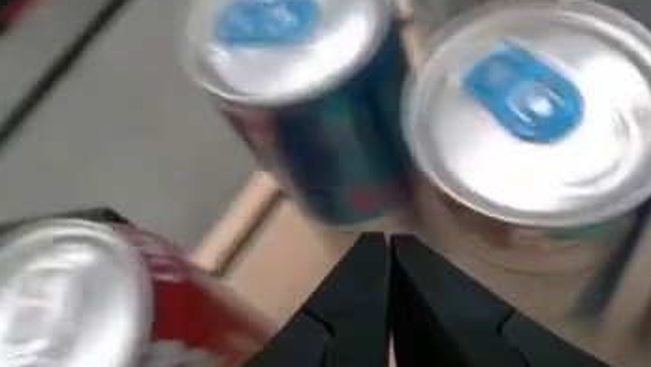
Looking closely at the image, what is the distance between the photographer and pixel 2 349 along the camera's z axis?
138mm

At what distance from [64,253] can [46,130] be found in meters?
1.573

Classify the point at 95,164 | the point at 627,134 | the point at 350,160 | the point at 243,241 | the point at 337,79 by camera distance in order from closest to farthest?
1. the point at 627,134
2. the point at 337,79
3. the point at 350,160
4. the point at 243,241
5. the point at 95,164

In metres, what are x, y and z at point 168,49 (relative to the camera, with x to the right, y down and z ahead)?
(-0.409, -0.349, 1.571)

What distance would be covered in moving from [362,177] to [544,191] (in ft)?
0.206

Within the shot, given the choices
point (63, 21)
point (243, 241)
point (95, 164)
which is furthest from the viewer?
point (63, 21)

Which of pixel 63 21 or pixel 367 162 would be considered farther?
pixel 63 21

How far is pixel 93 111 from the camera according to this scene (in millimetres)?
1552

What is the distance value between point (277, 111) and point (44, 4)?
75.49 inches

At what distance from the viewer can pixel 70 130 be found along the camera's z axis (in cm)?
154.3

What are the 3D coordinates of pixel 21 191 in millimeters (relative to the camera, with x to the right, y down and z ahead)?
(-748, 17, 1499)

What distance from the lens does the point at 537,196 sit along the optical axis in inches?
4.30

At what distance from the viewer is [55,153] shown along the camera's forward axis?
1.525 m

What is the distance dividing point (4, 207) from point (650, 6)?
1.595m

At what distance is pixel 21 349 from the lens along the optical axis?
5.34 inches

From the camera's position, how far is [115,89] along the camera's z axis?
1.562m

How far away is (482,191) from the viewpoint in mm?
112

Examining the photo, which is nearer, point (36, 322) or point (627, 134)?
point (627, 134)

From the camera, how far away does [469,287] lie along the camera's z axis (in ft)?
0.273

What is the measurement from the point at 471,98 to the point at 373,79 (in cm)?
2.6

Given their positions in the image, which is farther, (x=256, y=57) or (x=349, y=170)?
(x=349, y=170)

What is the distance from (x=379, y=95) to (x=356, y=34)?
0.015 meters

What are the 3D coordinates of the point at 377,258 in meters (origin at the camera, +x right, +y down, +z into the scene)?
(0.008, 0.011, 0.095)
